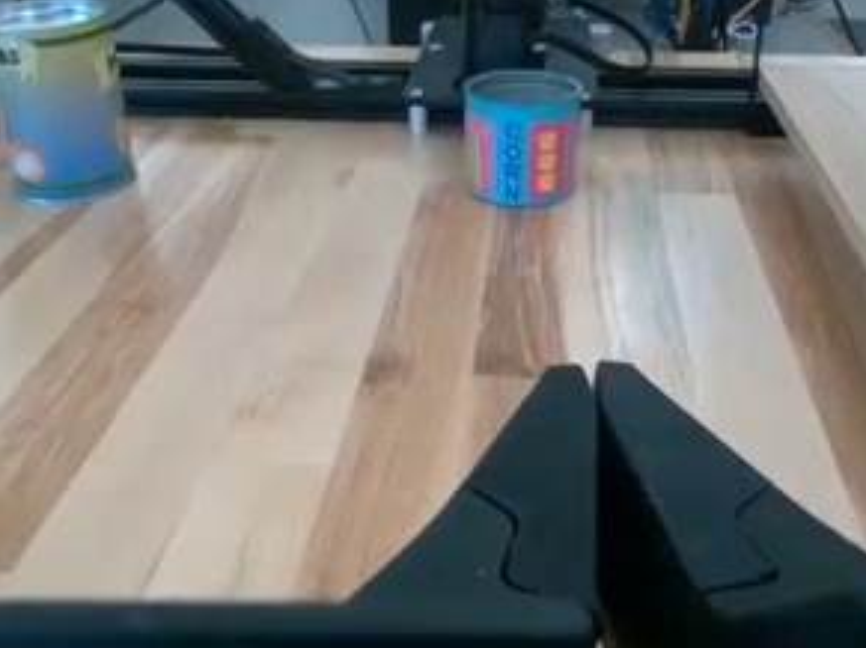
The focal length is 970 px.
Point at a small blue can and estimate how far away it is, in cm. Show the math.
Pixel: (522, 102)
Opposite edges: (525, 72), (525, 206)
Apparent size = 206 - 72 = 134 px
Real size ≈ 7.7 cm
Distance = focal length · real size / apparent size = 970 · 7.7 / 134 = 55.7 cm
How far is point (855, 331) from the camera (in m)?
0.42
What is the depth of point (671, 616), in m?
0.07
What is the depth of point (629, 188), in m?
0.56
